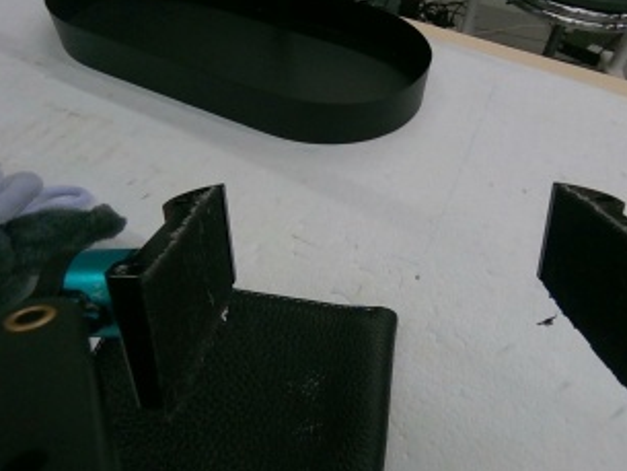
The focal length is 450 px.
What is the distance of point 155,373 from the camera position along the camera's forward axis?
0.08 m

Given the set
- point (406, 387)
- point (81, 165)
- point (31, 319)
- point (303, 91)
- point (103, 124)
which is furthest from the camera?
point (303, 91)

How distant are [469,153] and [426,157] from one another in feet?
0.10

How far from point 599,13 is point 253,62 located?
858mm

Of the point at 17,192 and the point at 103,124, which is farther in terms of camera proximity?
the point at 103,124

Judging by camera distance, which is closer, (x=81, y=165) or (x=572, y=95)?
(x=81, y=165)

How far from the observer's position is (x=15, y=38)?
35.3 cm

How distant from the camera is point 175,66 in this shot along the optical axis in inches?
11.38

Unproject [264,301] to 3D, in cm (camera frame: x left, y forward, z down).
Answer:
(2.1, 19.6, 2.9)

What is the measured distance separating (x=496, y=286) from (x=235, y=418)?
0.14 metres

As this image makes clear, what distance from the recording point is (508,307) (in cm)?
20.6

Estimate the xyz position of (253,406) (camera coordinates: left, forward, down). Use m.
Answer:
(0.022, 0.168, 0.063)

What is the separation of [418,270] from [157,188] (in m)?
0.15

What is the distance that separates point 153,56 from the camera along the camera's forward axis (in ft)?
0.96

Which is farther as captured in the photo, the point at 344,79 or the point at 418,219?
the point at 344,79

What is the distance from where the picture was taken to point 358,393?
17.0 centimetres

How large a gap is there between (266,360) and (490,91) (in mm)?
276

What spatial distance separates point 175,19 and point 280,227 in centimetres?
25.1

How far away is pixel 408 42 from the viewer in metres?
0.34

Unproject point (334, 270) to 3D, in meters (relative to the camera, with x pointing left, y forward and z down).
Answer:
(-0.011, 0.218, 0.017)

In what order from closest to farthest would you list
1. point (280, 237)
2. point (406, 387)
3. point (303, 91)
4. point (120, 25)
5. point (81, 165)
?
point (406, 387), point (280, 237), point (81, 165), point (303, 91), point (120, 25)

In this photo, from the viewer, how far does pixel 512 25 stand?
1.96 meters

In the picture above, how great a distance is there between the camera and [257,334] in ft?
0.61
